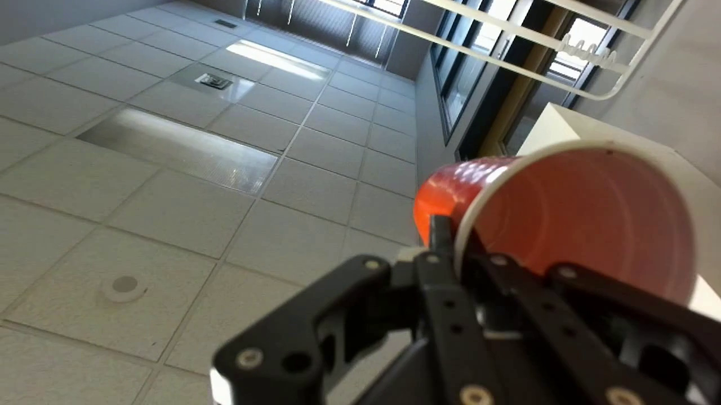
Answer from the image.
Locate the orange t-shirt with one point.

I can't see the orange t-shirt here.

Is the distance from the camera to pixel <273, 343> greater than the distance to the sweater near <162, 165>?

I can't find the sweater in this picture.

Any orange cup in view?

Yes

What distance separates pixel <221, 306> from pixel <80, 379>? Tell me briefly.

The distance of pixel <221, 306> from pixel <80, 379> is about 1.7 ft.

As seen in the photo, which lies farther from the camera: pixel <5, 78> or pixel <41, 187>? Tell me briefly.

Of pixel <5, 78> and pixel <41, 187>, the one farther from the camera is pixel <5, 78>.

